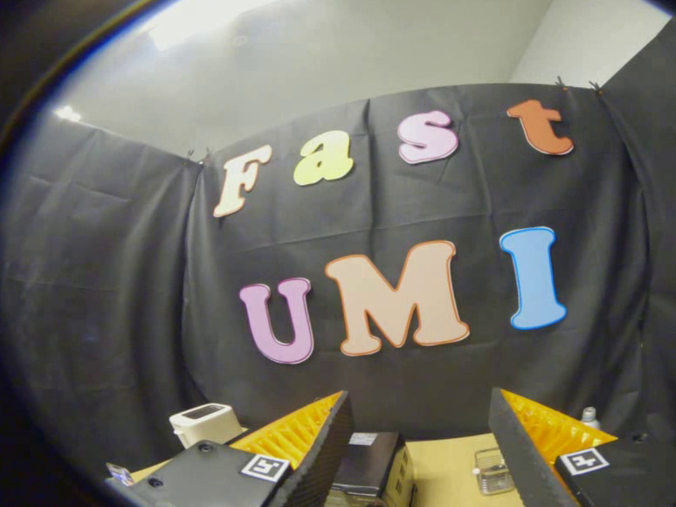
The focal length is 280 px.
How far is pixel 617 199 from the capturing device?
0.50 metres

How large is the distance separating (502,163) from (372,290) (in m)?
0.56

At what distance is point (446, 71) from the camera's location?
3.296 ft

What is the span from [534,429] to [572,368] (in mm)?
716

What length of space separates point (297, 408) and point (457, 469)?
1.785ft

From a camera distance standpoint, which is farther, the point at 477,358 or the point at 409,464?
the point at 477,358

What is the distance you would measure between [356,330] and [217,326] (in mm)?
584

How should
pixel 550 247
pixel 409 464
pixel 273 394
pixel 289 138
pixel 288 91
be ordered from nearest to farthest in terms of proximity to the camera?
pixel 409 464, pixel 550 247, pixel 273 394, pixel 289 138, pixel 288 91

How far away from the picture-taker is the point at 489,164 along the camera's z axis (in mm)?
688

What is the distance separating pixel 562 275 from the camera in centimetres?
54.9

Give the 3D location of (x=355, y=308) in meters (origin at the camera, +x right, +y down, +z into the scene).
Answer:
(0.043, 0.169, 0.750)

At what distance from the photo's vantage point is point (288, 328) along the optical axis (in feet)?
2.79

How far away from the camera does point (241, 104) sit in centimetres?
132.5

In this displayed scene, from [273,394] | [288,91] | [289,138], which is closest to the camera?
[273,394]

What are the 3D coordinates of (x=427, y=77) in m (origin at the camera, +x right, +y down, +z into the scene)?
(0.321, -0.954, 1.025)

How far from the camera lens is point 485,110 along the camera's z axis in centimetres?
73.5

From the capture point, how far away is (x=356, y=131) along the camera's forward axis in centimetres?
91.6

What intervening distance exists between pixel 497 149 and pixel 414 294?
548 millimetres

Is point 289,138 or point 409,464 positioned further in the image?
point 289,138

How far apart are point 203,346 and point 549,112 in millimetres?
1613

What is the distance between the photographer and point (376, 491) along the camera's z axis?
0.25 metres

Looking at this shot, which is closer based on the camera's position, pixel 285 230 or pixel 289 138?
pixel 285 230

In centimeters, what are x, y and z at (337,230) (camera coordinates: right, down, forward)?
(-0.5, -7.8, 83.4)
